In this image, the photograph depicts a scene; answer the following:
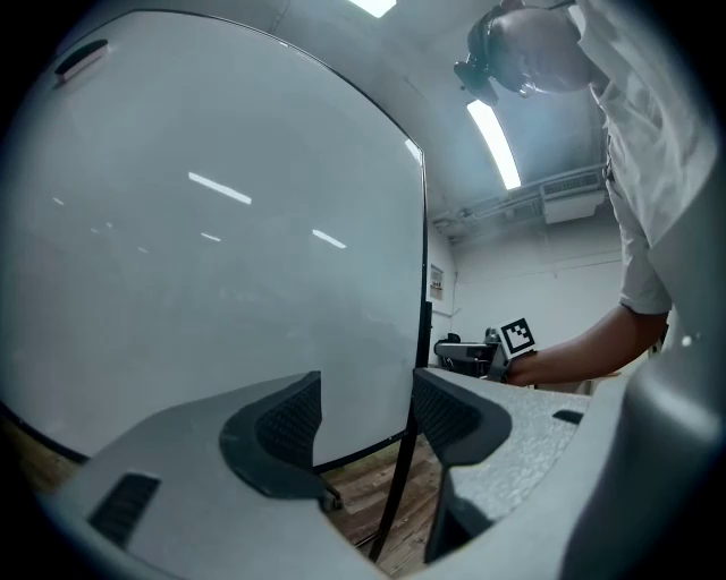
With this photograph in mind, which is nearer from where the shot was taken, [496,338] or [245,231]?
[245,231]

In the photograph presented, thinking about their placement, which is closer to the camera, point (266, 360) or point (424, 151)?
point (266, 360)

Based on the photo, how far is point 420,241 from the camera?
42.8 centimetres

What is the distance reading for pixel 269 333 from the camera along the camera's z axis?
18.6cm

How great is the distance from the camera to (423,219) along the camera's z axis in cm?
45.5

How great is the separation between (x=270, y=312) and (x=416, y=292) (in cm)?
31.0

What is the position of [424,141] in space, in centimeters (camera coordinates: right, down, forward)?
(75.9, -193.9, 174.6)

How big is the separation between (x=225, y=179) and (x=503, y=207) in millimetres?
3476

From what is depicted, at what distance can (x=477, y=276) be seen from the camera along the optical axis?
3039mm

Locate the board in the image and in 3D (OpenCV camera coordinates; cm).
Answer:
[216,228], at (-17.1, -7.0, 15.2)

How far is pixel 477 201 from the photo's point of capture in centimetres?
229.1

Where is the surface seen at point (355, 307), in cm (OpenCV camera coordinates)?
(-1.7, 2.8, 27.5)

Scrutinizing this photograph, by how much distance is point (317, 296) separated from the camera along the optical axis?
0.233 meters

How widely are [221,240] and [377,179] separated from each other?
1.059ft

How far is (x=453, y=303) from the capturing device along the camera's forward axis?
326.2cm

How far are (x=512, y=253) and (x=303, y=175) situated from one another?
3698 millimetres

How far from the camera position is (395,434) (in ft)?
1.035
